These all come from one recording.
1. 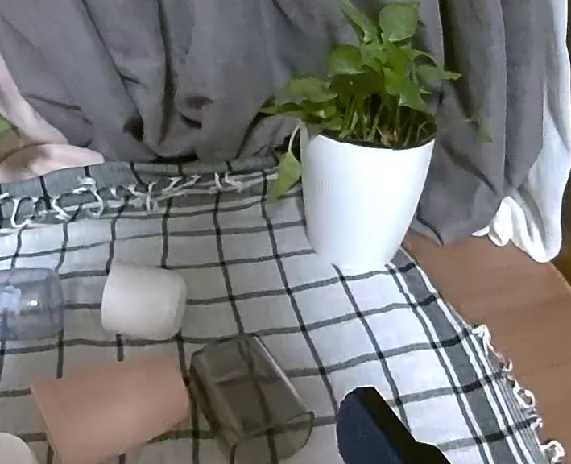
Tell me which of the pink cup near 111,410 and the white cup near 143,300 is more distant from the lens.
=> The white cup sits farther back.
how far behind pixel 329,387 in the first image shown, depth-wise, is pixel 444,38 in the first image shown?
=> 0.097 m more distance.
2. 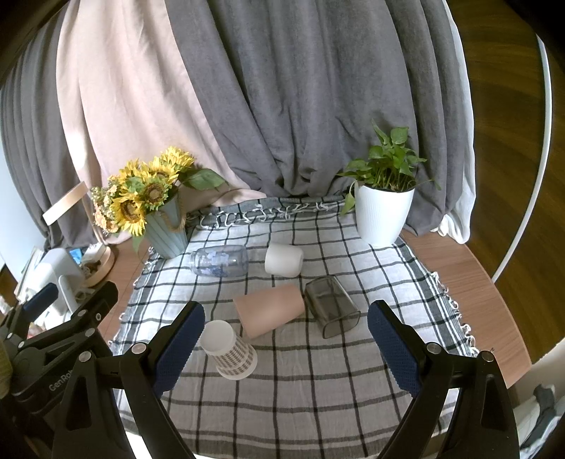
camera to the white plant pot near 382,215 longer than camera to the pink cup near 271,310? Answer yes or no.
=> Yes.
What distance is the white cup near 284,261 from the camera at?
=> About 0.415 m.
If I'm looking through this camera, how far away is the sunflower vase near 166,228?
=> The depth is 0.472 m.
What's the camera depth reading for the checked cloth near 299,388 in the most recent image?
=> 0.268 m.
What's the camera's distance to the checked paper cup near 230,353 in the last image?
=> 0.249 m or so.
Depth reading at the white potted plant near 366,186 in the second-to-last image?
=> Estimated at 0.464 m.
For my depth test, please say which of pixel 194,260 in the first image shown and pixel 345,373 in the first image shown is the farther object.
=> My answer is pixel 194,260 in the first image shown.
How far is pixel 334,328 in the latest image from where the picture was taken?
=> It's 0.343 m away.
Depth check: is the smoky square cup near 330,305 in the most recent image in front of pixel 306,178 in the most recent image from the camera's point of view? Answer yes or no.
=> Yes.
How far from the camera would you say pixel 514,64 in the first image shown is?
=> It's roughly 0.472 m from the lens.
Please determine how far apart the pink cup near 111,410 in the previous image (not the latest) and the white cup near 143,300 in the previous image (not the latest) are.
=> Roughly 0.118 m.
